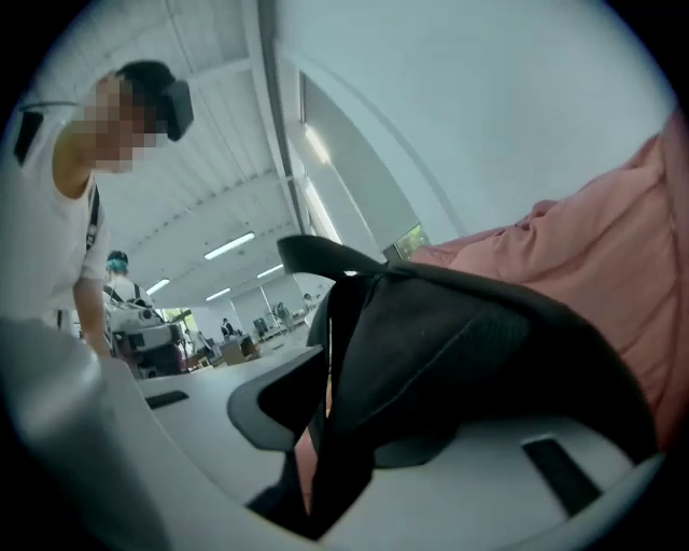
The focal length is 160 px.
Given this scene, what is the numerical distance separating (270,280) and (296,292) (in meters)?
0.747

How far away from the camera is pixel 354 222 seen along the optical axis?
4.038 ft

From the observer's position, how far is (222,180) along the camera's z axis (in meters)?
1.886

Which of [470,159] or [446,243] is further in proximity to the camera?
[446,243]

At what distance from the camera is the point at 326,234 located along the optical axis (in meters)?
2.222

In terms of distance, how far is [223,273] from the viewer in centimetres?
364.2

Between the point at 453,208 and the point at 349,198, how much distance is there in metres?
1.053

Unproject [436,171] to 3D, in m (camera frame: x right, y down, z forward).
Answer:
(0.214, -0.234, 0.321)

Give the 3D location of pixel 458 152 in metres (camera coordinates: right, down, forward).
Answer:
(0.228, -0.241, 0.248)

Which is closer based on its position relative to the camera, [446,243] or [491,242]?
[491,242]

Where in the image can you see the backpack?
[462,345]

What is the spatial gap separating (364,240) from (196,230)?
3.386m

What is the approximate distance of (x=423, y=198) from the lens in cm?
38.0

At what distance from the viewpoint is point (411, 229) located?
779 mm

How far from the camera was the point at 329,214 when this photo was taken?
4.040 feet

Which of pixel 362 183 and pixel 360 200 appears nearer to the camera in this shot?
pixel 362 183

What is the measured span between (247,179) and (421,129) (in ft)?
9.141

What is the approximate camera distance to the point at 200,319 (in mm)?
3554
